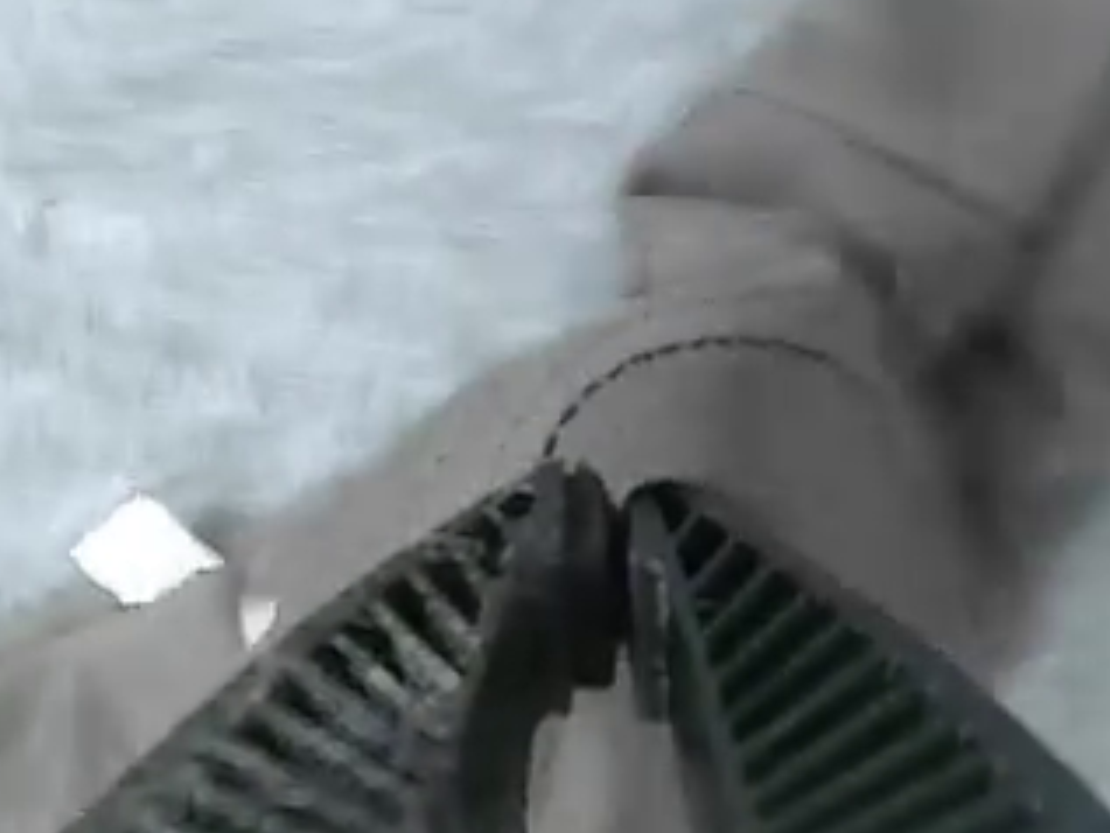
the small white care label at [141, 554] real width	16 mm.
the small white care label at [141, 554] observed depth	249 mm.
